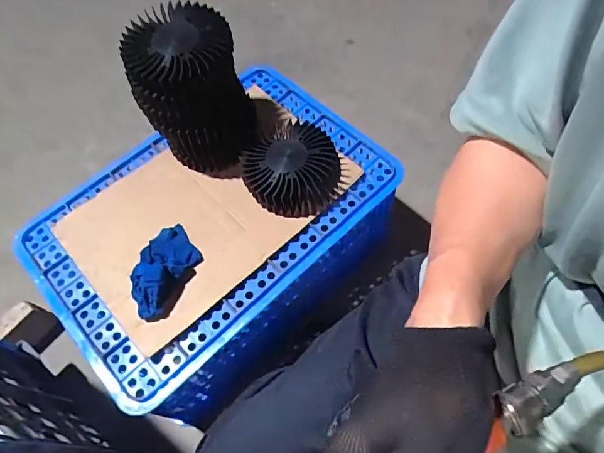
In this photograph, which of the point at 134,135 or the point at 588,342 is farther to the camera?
the point at 134,135

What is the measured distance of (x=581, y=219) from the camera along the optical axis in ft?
0.917

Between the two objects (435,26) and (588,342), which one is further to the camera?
(435,26)

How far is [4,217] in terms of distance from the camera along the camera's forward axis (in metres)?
0.945

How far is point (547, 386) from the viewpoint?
22.9 cm

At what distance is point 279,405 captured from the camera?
450mm

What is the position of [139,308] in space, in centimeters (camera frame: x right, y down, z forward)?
(-24.0, 12.1, 61.8)

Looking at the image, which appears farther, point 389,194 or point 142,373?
point 389,194

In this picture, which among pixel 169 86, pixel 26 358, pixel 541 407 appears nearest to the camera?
pixel 541 407

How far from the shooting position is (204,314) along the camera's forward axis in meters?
0.634

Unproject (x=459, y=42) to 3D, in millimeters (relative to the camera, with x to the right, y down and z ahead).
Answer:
(434, -505, 1153)

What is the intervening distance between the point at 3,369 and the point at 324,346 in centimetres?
46.7

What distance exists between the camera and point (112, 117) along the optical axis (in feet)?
3.414

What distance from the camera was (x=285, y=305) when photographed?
28.70 inches

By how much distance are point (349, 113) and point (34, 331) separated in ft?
3.023

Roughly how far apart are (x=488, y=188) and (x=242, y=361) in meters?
0.543

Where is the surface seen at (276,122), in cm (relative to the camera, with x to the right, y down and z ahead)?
(-4.6, -19.1, 76.6)

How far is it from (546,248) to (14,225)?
1051 mm

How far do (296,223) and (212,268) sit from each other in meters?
0.155

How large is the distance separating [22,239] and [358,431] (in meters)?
0.696

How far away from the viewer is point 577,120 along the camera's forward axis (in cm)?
24.8

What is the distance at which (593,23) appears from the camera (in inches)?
8.90

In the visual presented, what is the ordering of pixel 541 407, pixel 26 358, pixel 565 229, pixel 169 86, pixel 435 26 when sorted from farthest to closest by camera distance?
1. pixel 435 26
2. pixel 26 358
3. pixel 169 86
4. pixel 565 229
5. pixel 541 407
